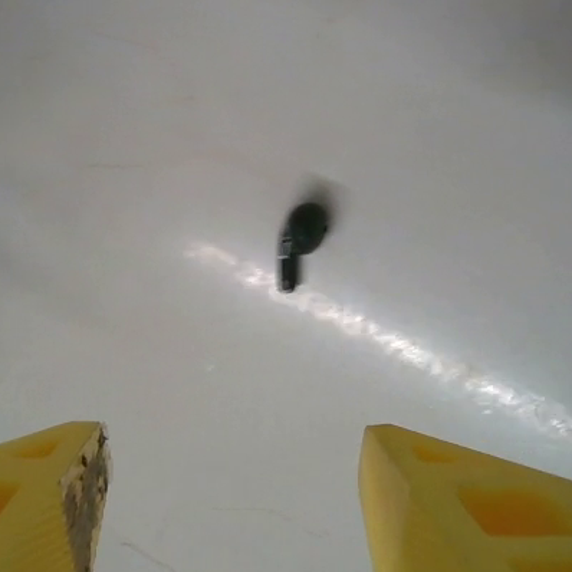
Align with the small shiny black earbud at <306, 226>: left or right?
right

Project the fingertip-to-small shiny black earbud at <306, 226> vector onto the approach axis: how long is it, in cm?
Still 8.3 centimeters.

